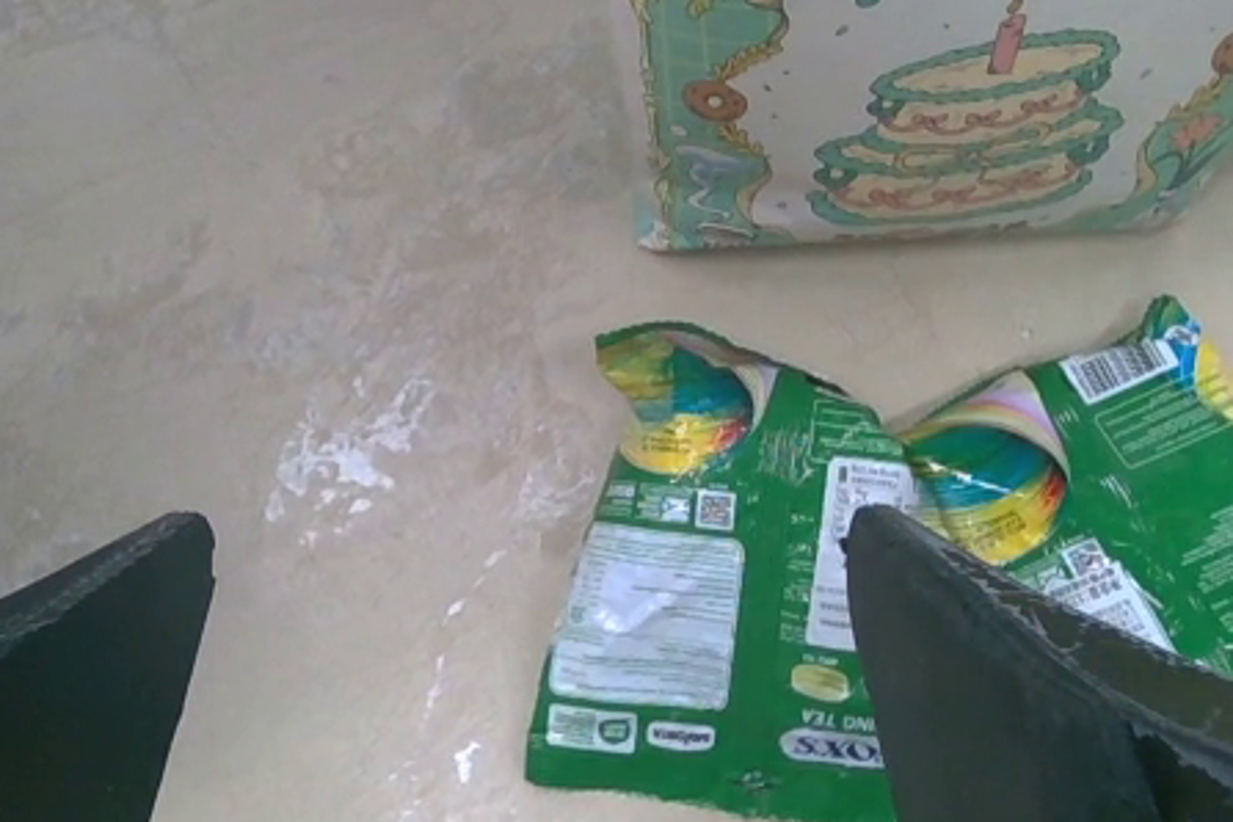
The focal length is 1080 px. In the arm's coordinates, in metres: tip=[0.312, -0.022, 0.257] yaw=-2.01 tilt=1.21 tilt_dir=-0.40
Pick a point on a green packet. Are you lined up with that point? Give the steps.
Green packet: at (1118, 475)
Spot straight below the gripper: (624, 676)
Error right in the image ≈ 0.164 m
Error up in the image ≈ 0.062 m
Image right, in the arm's axes = (cos(yaw), sin(yaw)) = (cos(-2.01), sin(-2.01)) = (-0.425, -0.905)
Image up, in the arm's axes = (-sin(yaw), cos(yaw)) = (0.905, -0.425)
Move = error right × image right + error up × image up = 0.164 × (-0.425, -0.905) + 0.062 × (0.905, -0.425) = (-0.014, -0.175) m
Goal = tip + move = (0.312, -0.022) + (-0.014, -0.175) = (0.298, -0.197) m
Distance to move = √((-0.014)² + (-0.175)²) = 0.176 m
Lined up (within 0.02 m)? 0.176 ≥ 0.02, so no
